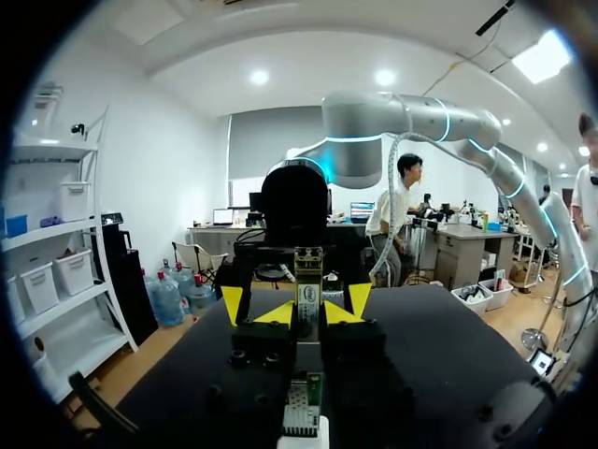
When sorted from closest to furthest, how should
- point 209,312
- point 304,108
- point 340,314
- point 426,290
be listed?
1. point 340,314
2. point 209,312
3. point 426,290
4. point 304,108

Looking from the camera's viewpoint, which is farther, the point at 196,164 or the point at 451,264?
the point at 196,164

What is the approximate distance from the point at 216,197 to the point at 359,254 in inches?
128.83

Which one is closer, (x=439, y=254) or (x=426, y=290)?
(x=426, y=290)

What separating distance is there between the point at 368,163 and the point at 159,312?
1.86m

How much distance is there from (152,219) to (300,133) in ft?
7.62

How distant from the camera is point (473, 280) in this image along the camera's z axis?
142.5 centimetres

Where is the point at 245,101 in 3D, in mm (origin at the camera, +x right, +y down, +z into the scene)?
(-915, -1850, 2323)

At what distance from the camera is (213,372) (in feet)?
0.77

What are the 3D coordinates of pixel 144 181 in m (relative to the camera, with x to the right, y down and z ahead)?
(-1.696, -0.484, 1.467)

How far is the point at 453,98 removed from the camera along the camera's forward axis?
1708mm

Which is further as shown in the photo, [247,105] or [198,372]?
[247,105]

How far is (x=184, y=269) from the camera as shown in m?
1.64

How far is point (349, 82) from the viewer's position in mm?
1919

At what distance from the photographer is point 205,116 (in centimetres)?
241.9

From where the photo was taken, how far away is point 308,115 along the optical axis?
8.731 ft

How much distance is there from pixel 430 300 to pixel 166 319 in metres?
1.85

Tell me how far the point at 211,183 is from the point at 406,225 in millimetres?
2965

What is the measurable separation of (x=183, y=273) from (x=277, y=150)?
85.02 inches

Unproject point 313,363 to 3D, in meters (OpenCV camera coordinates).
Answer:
(0.009, 0.230, 0.280)

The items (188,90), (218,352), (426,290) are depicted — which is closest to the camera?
(218,352)

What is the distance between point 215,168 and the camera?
290.9cm

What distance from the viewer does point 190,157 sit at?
2.23m
